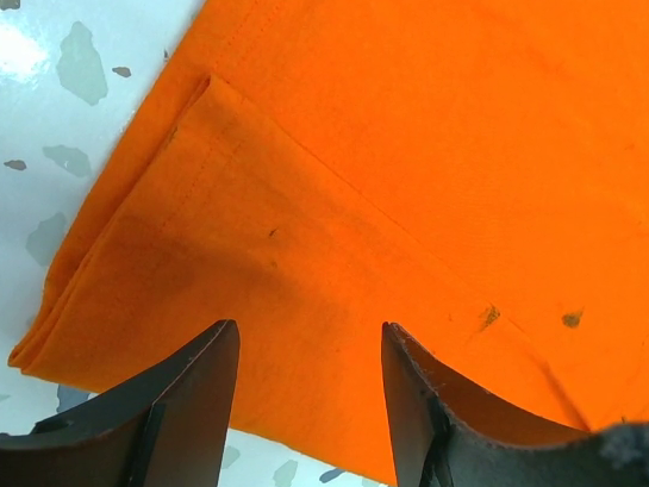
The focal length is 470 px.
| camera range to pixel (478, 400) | 8.3 cm |
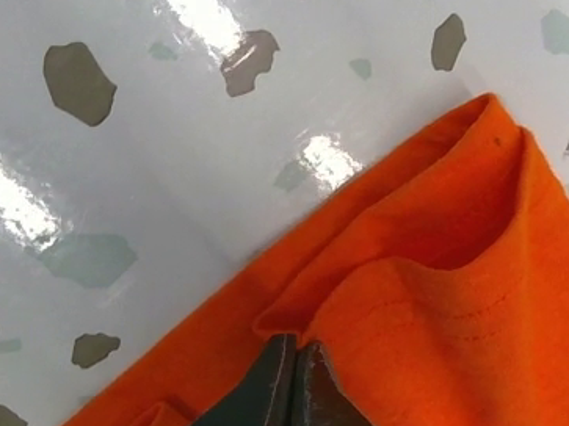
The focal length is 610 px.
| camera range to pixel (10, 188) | 14.8 cm |
